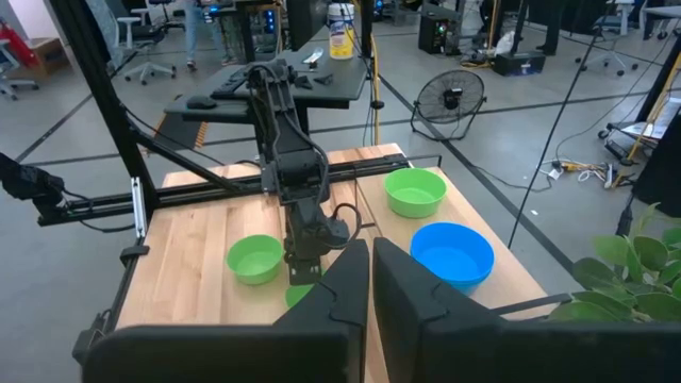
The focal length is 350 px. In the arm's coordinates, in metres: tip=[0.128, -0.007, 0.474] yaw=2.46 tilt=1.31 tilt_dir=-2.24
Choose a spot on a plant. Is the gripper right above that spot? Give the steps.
Plant: pixel (632, 294)
Spot straight below the gripper: below the image
Offset right in the image ≈ 0.208 m
Offset up in the image ≈ 0.089 m
Image right, in the arm's axes = (cos(yaw), sin(yaw)) = (cos(2.46), sin(2.46)) = (-0.777, 0.630)
Image up, in the arm's axes = (-sin(yaw), cos(yaw)) = (-0.630, -0.777)
Move = offset right × image right + offset up × image up = 0.208 × (-0.777, 0.630) + 0.089 × (-0.630, -0.777) = (-0.218, 0.062) m
Goal = tip + move = (0.128, -0.007) + (-0.218, 0.062) = (-0.090, 0.055) m
Distance to move = √((-0.218)² + 0.062²) = 0.227 m
Lined up (within 0.02 m)? 0.227 ≥ 0.02, so no
